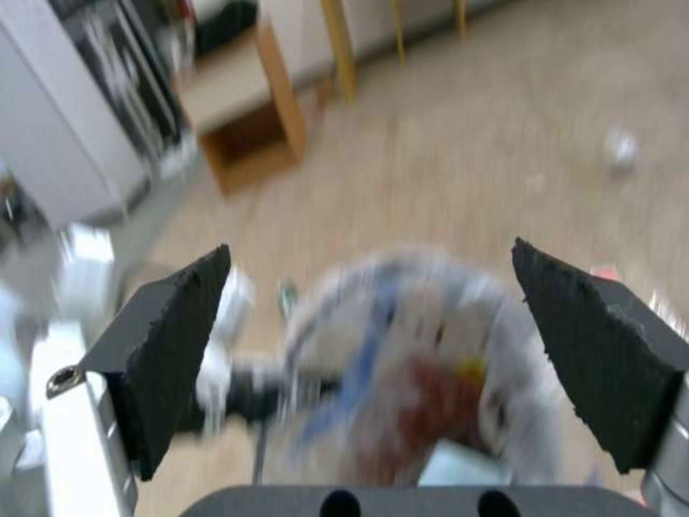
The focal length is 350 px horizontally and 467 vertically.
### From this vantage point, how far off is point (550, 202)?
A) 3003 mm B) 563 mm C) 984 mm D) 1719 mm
C)

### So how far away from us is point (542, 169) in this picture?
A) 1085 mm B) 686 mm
A)

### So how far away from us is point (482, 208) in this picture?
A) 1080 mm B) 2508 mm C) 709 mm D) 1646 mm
A)

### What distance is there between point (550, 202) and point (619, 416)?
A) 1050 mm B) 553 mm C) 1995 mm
A)

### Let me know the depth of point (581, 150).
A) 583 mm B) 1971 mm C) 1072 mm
C)

